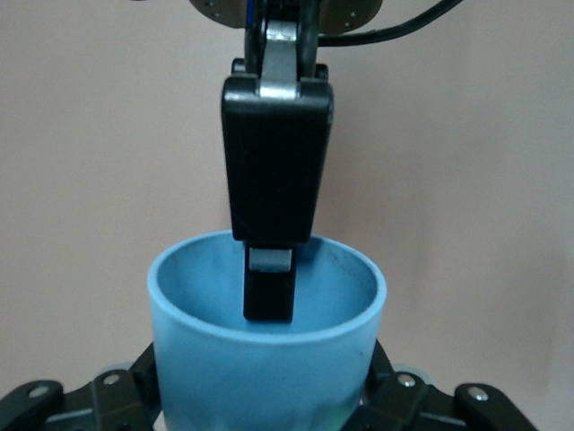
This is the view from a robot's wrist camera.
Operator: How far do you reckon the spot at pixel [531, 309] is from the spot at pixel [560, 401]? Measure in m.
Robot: 0.119 metres
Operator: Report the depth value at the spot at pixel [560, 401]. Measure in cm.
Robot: 43.3 centimetres
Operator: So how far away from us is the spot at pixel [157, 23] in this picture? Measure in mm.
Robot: 434 millimetres
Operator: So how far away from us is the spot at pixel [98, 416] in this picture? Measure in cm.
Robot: 8.8 centimetres
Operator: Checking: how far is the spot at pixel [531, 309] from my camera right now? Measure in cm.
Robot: 43.6 centimetres
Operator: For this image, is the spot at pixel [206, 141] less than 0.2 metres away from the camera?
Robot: No
